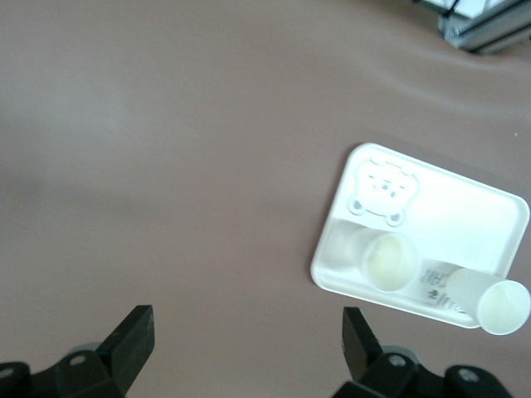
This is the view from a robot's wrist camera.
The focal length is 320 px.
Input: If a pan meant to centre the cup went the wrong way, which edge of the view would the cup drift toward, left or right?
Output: Right
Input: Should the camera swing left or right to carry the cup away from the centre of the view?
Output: Left
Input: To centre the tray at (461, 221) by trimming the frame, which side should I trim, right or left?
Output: Left
